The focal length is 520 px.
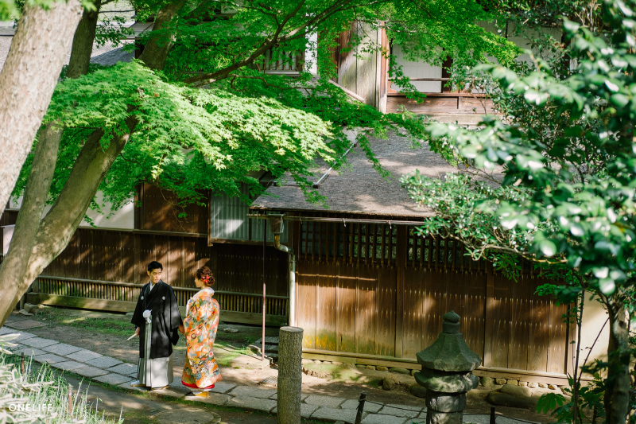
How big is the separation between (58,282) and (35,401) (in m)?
9.38

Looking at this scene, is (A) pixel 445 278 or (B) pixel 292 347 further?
(A) pixel 445 278

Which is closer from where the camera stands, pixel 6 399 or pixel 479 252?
pixel 6 399

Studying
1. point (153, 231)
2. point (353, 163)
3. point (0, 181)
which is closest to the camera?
point (0, 181)

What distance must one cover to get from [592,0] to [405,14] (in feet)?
13.9

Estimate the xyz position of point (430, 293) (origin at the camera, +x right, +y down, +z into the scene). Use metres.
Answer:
(2.03, 1.47, 9.36)

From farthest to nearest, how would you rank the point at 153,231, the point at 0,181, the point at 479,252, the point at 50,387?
the point at 153,231 > the point at 50,387 > the point at 479,252 > the point at 0,181

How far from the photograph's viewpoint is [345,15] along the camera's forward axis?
318 inches

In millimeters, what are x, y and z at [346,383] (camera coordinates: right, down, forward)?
(505, 3057, 9258)

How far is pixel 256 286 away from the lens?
12195mm

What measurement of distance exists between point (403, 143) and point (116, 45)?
644 cm

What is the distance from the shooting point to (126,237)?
13.1 meters

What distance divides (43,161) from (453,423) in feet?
18.7

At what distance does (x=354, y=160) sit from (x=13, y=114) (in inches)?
297

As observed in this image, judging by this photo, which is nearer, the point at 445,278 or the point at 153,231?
the point at 445,278

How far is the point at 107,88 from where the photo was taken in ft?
18.1

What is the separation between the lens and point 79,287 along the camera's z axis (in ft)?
45.0

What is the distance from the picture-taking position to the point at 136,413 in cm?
711

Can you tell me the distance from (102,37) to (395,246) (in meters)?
6.90

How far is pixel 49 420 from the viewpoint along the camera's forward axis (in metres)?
5.13

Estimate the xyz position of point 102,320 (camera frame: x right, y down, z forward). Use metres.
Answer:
(-5.33, 2.67, 12.79)

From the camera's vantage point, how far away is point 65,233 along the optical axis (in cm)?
675

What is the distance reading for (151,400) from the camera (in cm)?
764
